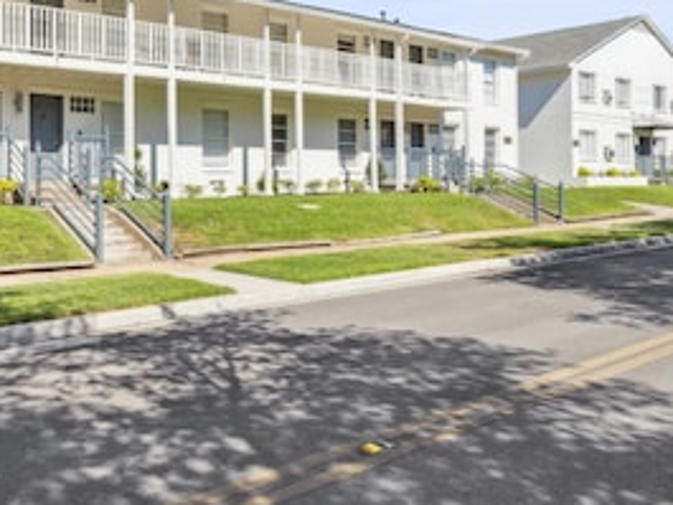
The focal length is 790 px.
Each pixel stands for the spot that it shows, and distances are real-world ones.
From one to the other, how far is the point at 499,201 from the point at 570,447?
910 inches

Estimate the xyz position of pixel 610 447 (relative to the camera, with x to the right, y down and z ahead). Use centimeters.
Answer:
(163, 117, 546)

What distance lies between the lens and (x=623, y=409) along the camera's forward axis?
20.8ft

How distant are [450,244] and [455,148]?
15.0m

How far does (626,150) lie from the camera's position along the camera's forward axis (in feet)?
142

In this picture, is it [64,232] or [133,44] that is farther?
[133,44]

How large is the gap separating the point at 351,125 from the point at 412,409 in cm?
2346

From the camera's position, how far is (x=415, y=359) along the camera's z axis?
7667mm

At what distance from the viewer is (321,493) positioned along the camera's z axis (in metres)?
4.42

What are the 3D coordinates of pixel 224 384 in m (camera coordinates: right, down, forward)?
(-0.94, 1.06, 6.54)

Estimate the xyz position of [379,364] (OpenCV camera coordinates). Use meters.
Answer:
(0.33, 0.97, 7.42)

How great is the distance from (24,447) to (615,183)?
126 ft

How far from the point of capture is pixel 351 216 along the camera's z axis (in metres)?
20.9

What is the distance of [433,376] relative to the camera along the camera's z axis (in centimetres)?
702

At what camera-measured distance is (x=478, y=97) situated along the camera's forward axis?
33262 millimetres

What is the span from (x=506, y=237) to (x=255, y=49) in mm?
8751

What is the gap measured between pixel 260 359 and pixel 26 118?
14306 mm

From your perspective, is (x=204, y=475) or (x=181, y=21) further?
(x=181, y=21)

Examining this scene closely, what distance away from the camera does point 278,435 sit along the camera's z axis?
5.32 meters

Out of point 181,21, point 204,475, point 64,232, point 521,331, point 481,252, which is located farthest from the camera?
point 181,21

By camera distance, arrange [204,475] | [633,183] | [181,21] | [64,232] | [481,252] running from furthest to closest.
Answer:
[633,183] → [181,21] → [481,252] → [64,232] → [204,475]

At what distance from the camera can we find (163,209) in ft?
51.1

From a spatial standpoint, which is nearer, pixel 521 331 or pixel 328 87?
pixel 521 331
